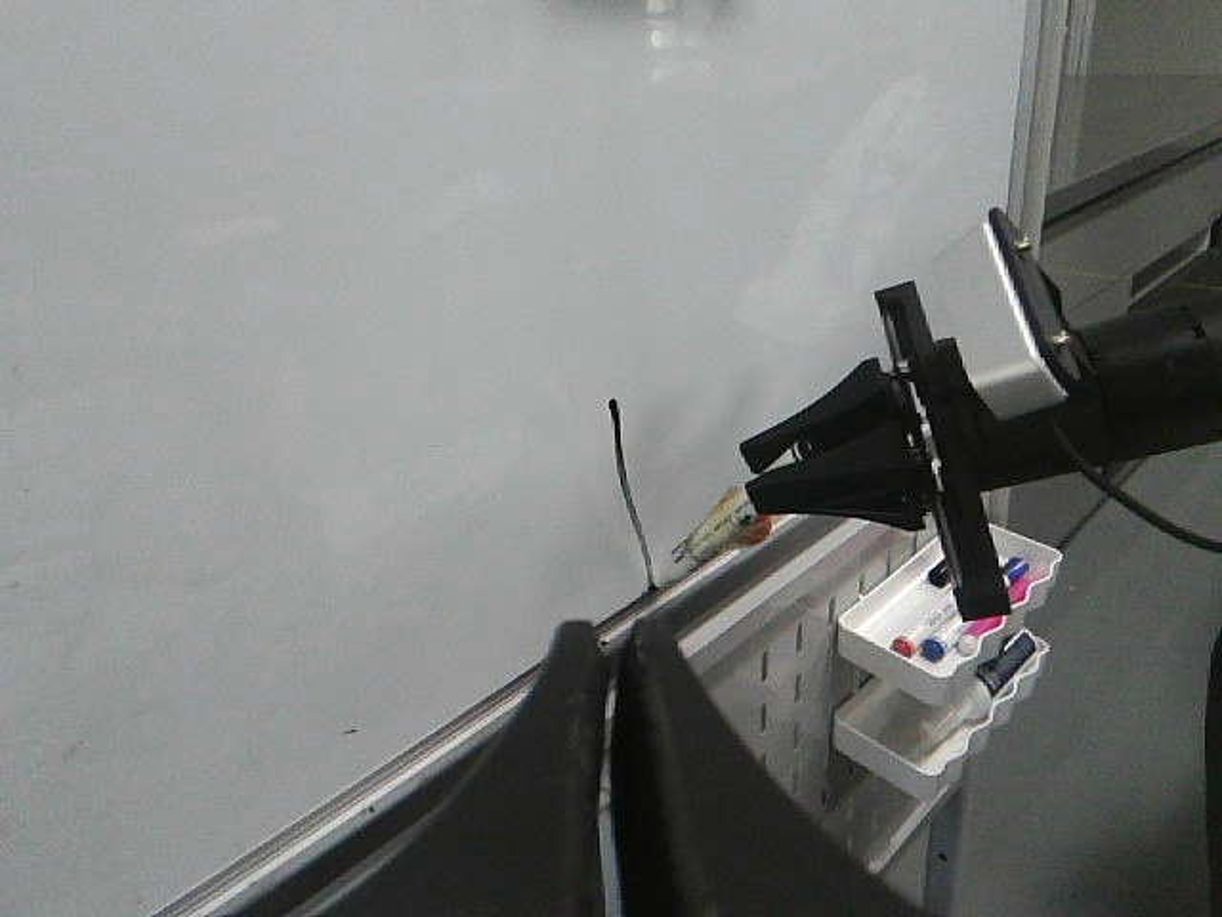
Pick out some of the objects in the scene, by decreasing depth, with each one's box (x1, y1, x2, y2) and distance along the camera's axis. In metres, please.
white plastic tray: [838, 525, 1062, 705], 0.706 m
white plastic tray: [832, 634, 1050, 800], 0.695 m

